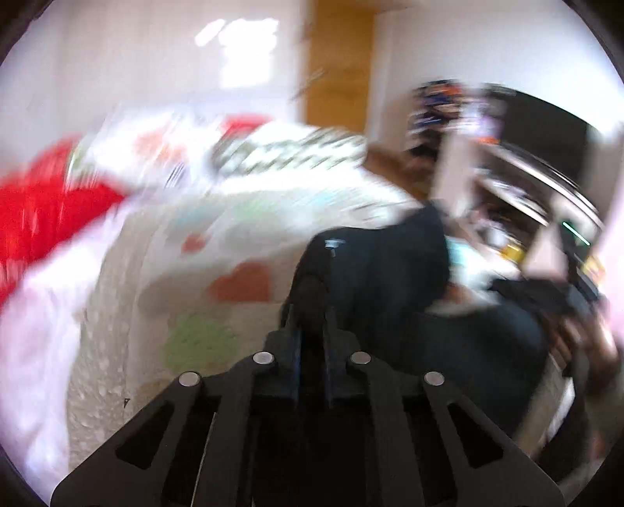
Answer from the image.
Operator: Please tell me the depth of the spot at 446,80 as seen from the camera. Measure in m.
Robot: 1.408 m.
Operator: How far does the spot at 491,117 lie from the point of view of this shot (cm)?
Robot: 120.6 cm.
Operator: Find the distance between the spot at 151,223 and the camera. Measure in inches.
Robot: 17.0 in.
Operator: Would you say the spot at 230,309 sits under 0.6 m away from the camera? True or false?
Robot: True.
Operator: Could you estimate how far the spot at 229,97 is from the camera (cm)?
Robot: 158.4 cm.
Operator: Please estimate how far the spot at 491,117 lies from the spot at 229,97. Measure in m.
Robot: 2.097 m.
